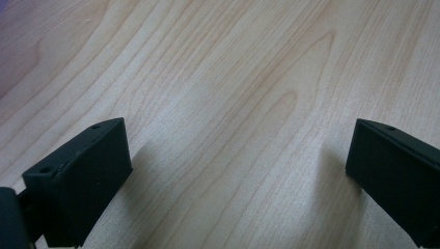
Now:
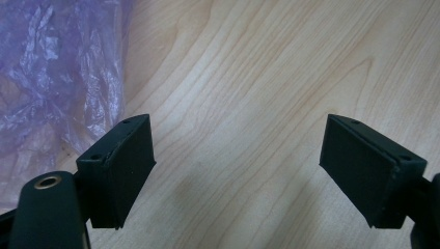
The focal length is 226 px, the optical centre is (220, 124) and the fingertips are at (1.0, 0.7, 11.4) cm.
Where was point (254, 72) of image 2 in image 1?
[202, 49]
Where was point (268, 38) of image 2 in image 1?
[219, 8]
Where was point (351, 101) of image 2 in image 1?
[312, 80]
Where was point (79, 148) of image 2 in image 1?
out of view
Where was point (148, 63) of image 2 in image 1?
[70, 40]
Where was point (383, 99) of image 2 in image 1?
[346, 77]
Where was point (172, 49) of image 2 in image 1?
[102, 22]
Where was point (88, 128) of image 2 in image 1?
out of view
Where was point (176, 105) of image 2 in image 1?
[105, 92]
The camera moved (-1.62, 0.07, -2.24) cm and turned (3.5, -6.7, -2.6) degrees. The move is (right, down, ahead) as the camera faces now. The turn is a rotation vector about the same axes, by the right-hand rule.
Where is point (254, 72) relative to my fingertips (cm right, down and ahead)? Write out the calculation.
In image 1: (202, 49)
Lens distortion: small
Corrected for the turn = (202, 49) rotated by (-3.5, 6.7, 2.6) degrees = (232, 64)
Shift in x = 232 - 254 = -22 px
Pixels from centre = 232 - 220 = 12 px
Depth = (focal length · move right - pixels from centre · move ahead) / shift = (226 · (-1.62) - 12 · (-2.24)) / (-22) = (-366.12 - (-26.88)) / (-22) = -339.24 / (-22) = 15.4 cm
Right of the camera = (x - centre x) · depth / focal length = (254 - 220) · 15.4 / 226 = 2.3 cm
Down from the camera = (y - centre y) · depth / focal length = (72 - 124) · 15.4 / 226 = -3.5 cm
Offset = (right, down, depth) - fingertips = (2.3, -3.5, 15.4) - (1.0, 0.7, 11.4) = (1.3, -4.2, 4.0) cm
Between the fingers? no
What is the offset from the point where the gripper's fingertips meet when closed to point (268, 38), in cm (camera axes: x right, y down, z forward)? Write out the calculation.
In image 1: (219, 8)
Lens distortion: small
Corrected for the turn = (219, 8) rotated by (-3.5, 6.7, 2.6) degrees = (250, 25)
Shift in x = 250 - 268 = -18 px
Pixels from centre = 250 - 220 = 30 px
Depth = (focal length · move right - pixels from centre · move ahead) / shift = (226 · (-1.62) - 30 · (-2.24)) / (-18) = (-366.12 - (-67.2)) / (-18) = -298.92 / (-18) = 16.6 cm
Right of the camera = (x - centre x) · depth / focal length = (268 - 220) · 16.6 / 226 = 3.5 cm
Down from the camera = (y - centre y) · depth / focal length = (38 - 124) · 16.6 / 226 = -6.3 cm
Offset = (right, down, depth) - fingertips = (3.5, -6.3, 16.6) - (1.0, 0.7, 11.4) = (2.5, -7.0, 5.2) cm
Between the fingers? no
